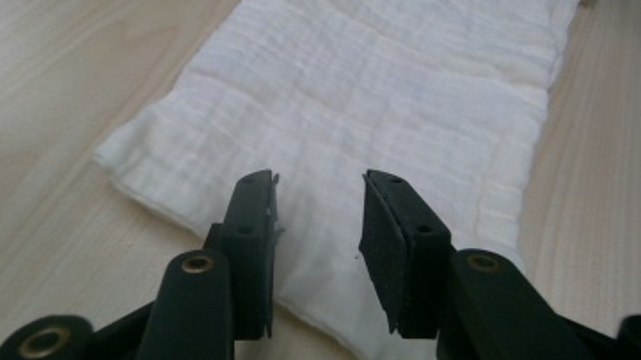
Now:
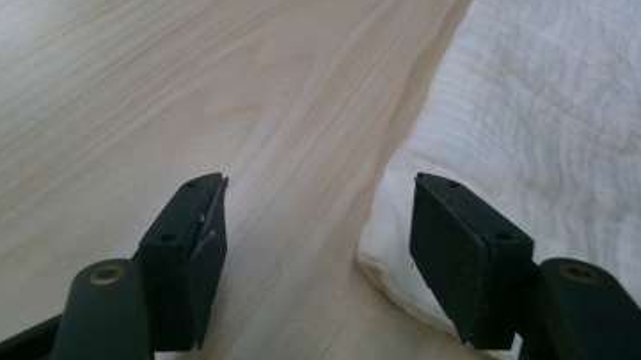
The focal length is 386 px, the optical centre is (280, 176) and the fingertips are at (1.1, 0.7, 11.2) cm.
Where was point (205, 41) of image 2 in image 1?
out of view
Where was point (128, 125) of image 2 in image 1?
[57, 52]
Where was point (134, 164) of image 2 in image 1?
[64, 82]
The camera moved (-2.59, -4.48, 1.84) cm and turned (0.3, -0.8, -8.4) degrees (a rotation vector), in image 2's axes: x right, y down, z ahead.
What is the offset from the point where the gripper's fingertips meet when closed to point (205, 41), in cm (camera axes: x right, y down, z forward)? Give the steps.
In image 1: out of view, so can't triangulate
Estimated depth ~ 16.9 cm
Right of the camera = (x - centre x) * depth / focal length = (205 - 280) * 16.9 / 386 = -3.3 cm
Down from the camera = (y - centre y) * depth / focal length = (41 - 176) * 16.9 / 386 = -5.9 cm
Offset = (right, down, depth) - fingertips = (-3.3, -5.9, 16.9) - (1.1, 0.7, 11.2) = (-4.4, -6.6, 5.7) cm
Between the fingers? no
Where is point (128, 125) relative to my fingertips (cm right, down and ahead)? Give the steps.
In image 1: (57, 52)
Lens distortion: small
Corrected for the turn = (57, 52) rotated by (-0.3, 0.8, 8.4) degrees = (85, 25)
Shift in y = 25 - 125 = -100 px
Pixels from centre = 25 - 176 = -151 px
Depth = (focal length * move down - pixels from centre * move ahead) / shift = (386 * (-4.48) - (-151) * 1.84) / (-100) = (-1729.28 - (-277.84)) / (-100) = -1451.44 / (-100) = 14.5 cm
Right of the camera = (x - centre x) * depth / focal length = (128 - 280) * 14.5 / 386 = -5.7 cm
Down from the camera = (y - centre y) * depth / focal length = (125 - 176) * 14.5 / 386 = -1.9 cm
Offset = (right, down, depth) - fingertips = (-5.7, -1.9, 14.5) - (1.1, 0.7, 11.2) = (-6.8, -2.6, 3.3) cm
Between the fingers? no
